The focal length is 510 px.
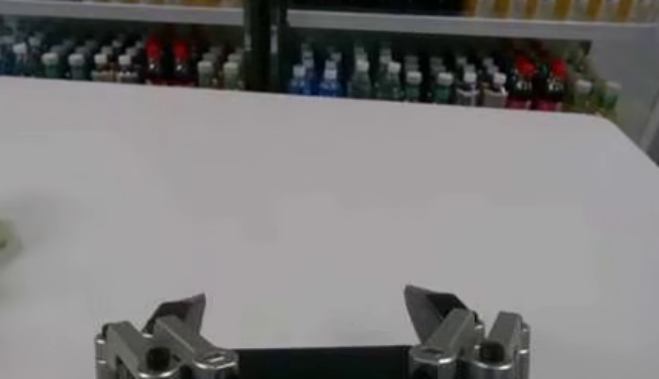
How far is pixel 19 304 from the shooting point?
31.8 centimetres

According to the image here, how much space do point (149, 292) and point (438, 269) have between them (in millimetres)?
206

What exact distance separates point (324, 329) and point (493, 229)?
0.587ft

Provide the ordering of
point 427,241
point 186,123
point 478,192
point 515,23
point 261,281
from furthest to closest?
point 515,23 > point 186,123 > point 478,192 > point 427,241 > point 261,281

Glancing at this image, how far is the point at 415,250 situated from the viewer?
1.295 ft

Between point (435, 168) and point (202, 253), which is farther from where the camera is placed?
point (435, 168)

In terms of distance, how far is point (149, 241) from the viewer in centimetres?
38.0

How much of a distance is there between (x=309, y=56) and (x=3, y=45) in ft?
2.790

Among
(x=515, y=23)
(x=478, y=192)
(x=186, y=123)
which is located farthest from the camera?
(x=515, y=23)

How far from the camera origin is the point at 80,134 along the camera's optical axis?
1.684ft

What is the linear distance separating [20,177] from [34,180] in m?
0.016

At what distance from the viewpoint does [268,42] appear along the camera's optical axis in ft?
3.980

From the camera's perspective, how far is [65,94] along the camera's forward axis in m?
0.591

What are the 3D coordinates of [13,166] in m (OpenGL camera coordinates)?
(-0.296, 0.021, -0.455)

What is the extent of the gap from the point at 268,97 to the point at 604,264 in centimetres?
39.2

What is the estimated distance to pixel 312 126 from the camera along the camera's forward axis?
1.829 feet

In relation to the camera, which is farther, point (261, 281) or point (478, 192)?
point (478, 192)

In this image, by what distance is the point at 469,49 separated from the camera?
4.950ft

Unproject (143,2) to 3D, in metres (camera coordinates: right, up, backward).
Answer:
(-0.472, 0.474, -1.260)

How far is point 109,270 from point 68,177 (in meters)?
0.143

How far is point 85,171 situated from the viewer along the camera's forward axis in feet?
1.495

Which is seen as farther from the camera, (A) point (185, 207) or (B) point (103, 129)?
(B) point (103, 129)

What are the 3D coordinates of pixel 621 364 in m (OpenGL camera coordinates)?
(0.177, -0.107, -0.319)
